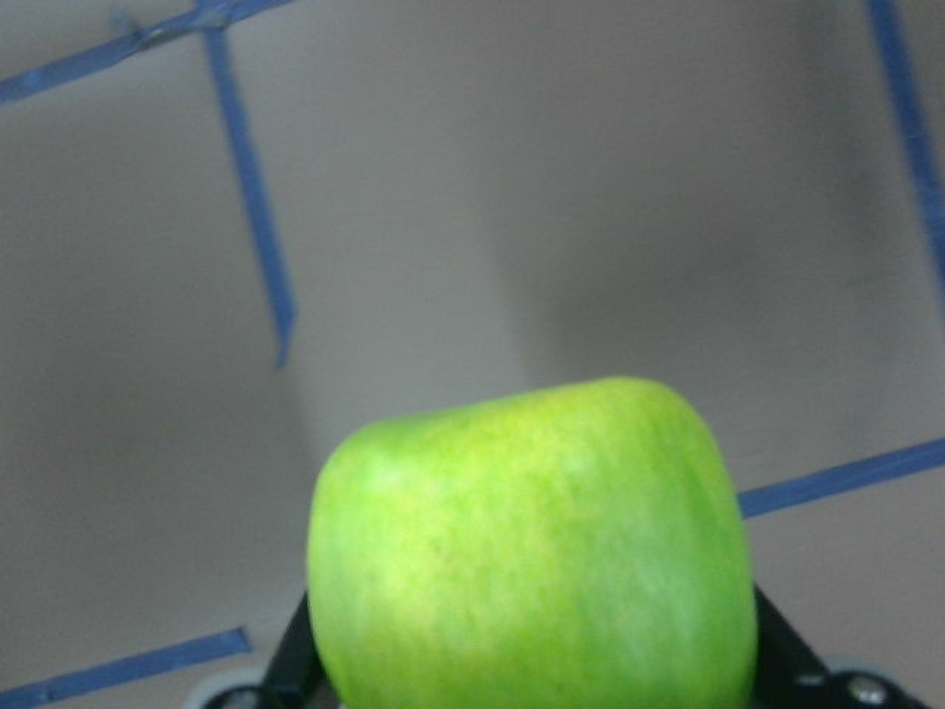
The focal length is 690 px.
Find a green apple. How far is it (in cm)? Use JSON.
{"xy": [536, 550], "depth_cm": 11.2}
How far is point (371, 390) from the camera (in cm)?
26.7
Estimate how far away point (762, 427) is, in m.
0.256
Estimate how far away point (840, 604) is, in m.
0.255
